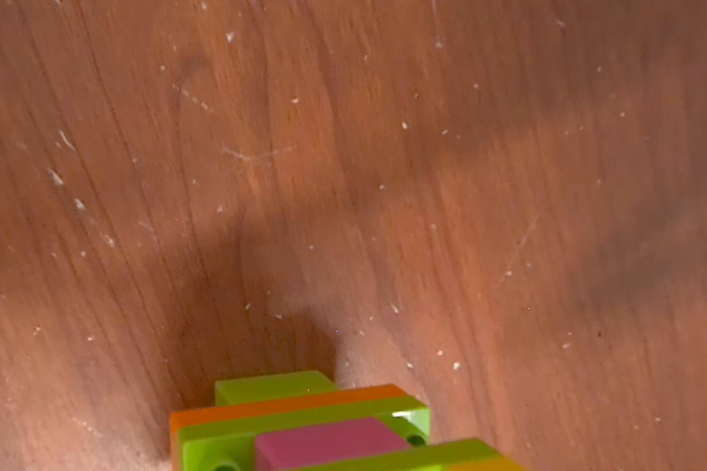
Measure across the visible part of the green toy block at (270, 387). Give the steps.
True size ≈ 3.4 cm
Opposite edges: (215, 394), (329, 380)
Size in pixels = √((329 − 215)² + (394 − 380)²) = 115 px
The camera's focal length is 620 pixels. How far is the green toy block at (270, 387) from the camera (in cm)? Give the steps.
Depth = focal length × true size ÷ size in pixels = 620 × 3.4 ÷ 115 = 18.3 cm
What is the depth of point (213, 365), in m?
0.18
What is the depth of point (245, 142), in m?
0.17
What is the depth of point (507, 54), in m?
0.19
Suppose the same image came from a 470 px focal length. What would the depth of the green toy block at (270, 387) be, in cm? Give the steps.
Depth = focal length × true size ÷ size in pixels = 470 × 3.4 ÷ 115 = 13.9 cm
